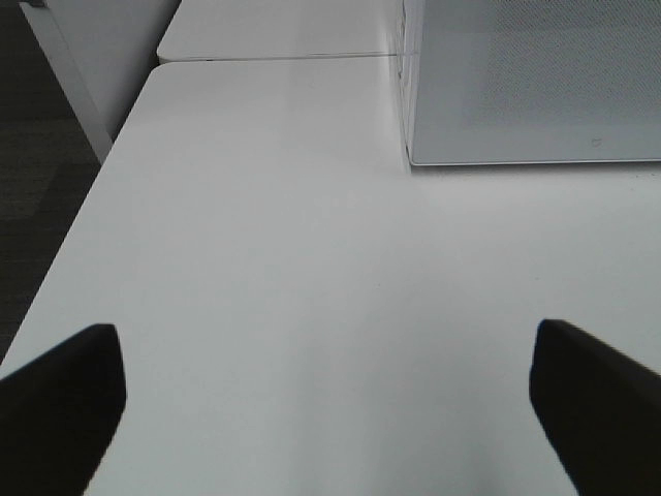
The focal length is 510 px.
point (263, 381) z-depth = 398 mm
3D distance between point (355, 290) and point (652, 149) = 325 mm
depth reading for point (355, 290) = 449 mm
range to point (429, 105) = 470 mm
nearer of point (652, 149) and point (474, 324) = point (474, 324)
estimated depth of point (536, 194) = 508 mm
